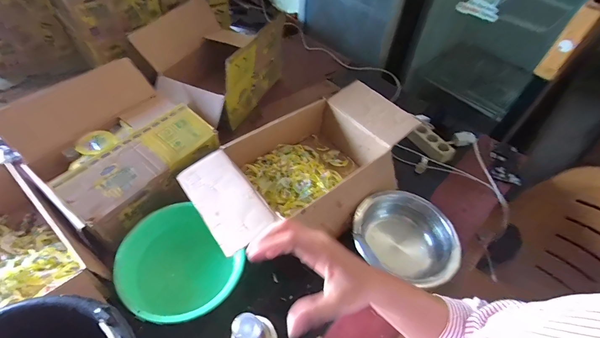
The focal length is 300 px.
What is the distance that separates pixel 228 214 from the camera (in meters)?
0.599

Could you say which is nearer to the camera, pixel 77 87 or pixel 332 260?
pixel 332 260

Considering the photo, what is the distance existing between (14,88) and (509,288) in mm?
1827

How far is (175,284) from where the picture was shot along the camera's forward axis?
24.11 inches

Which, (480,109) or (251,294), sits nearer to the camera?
(251,294)

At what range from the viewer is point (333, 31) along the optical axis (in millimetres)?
1483

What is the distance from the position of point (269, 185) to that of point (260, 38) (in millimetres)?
442

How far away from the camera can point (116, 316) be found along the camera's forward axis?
37.6 centimetres

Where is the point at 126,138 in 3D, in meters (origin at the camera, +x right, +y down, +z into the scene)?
(-0.384, -0.068, 0.660)

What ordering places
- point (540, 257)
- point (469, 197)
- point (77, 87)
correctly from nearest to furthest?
point (77, 87), point (469, 197), point (540, 257)

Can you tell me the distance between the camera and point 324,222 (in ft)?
2.104

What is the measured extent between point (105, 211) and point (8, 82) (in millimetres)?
766

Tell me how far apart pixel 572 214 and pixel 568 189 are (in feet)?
0.335

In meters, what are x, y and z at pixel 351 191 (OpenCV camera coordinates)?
(0.113, 0.048, 0.653)

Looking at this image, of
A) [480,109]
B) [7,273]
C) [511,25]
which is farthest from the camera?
[511,25]

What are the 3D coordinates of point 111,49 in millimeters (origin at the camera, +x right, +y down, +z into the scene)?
(-557, -353, 878)

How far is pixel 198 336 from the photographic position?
57.1 centimetres

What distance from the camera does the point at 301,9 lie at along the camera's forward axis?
4.867 ft

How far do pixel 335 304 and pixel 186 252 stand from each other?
1.520 feet

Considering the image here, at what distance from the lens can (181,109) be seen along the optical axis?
0.728m

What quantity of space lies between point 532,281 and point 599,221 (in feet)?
0.952

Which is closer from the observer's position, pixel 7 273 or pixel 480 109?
pixel 7 273

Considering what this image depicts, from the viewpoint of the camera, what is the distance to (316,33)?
153.7 cm
